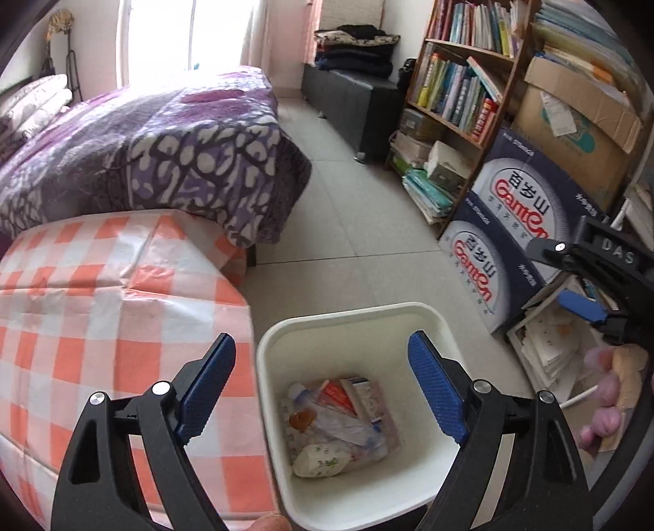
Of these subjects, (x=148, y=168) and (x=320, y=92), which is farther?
(x=320, y=92)

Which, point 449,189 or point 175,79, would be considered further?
point 175,79

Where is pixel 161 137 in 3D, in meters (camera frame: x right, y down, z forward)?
(-0.279, -0.231, 0.327)

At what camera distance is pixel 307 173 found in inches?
18.71

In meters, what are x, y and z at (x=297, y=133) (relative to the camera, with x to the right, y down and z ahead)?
(-0.140, -0.773, 1.268)

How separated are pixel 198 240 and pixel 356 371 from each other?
1.150ft

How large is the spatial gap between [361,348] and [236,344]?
0.168 metres

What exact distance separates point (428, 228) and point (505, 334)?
46.6cm

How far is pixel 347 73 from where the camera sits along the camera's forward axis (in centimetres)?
105.7

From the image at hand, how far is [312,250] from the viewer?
69.6cm

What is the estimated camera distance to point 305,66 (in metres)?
1.649

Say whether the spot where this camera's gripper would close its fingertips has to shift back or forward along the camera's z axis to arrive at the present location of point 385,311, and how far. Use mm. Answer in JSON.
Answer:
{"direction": "forward", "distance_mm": 150}

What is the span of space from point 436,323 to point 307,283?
0.379 m

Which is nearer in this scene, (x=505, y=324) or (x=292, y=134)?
(x=505, y=324)

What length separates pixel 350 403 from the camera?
0.400 m

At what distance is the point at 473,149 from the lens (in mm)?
739

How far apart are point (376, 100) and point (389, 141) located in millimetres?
210

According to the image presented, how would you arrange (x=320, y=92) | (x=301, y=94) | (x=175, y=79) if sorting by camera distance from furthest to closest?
(x=301, y=94) → (x=320, y=92) → (x=175, y=79)

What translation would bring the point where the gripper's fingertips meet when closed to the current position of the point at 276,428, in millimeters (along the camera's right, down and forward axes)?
(-40, 103, 56)

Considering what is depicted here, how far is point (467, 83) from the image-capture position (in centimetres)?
56.5

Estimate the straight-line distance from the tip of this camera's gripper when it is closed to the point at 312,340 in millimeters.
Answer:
149

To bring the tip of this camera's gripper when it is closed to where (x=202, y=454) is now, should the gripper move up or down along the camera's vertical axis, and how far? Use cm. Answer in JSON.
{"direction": "down", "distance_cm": 12.2}

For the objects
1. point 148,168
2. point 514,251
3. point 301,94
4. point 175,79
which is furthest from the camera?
point 301,94

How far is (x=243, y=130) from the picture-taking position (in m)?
0.370

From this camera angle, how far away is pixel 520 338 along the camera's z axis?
0.525 metres

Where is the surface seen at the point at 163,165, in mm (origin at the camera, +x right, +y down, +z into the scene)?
(-269, -179, 339)

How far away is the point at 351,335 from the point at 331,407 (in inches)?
7.47
